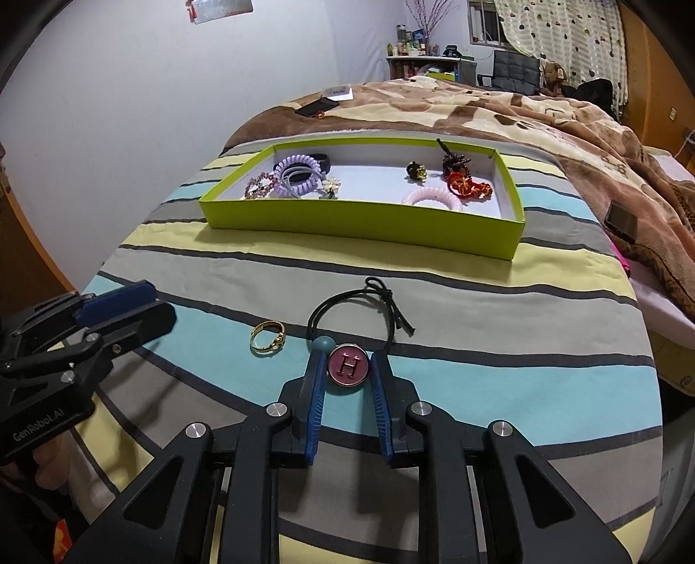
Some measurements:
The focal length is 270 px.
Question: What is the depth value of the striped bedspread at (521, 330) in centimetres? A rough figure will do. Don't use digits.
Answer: Thirteen centimetres.

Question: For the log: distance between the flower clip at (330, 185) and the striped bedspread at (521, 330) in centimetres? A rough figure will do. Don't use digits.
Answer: Nineteen centimetres.

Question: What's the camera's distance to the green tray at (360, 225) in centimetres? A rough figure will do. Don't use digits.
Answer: Eighteen centimetres.

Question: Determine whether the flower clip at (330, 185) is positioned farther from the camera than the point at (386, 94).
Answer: No.

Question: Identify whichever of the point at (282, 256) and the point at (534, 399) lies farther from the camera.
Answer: The point at (282, 256).

